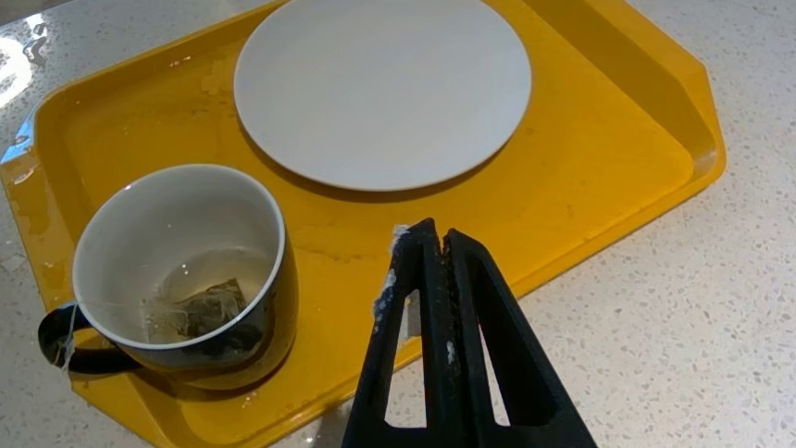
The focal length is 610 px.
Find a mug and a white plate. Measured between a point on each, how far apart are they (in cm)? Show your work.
Mug: pixel (188, 216), depth ≈ 29.4 cm
White plate: pixel (381, 88), depth ≈ 42.2 cm
Difference across the image ≈ 13.6 cm
Depth difference = 42.2 - 29.4 = 12.8 cm
Total distance = √(difference across the image² + depth difference²) = √(13.6² + 12.8²) = 18.7 cm
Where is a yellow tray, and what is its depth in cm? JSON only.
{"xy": [612, 153], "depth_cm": 40.3}
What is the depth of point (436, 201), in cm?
38.4
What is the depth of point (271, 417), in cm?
31.6
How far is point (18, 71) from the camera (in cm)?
45.1
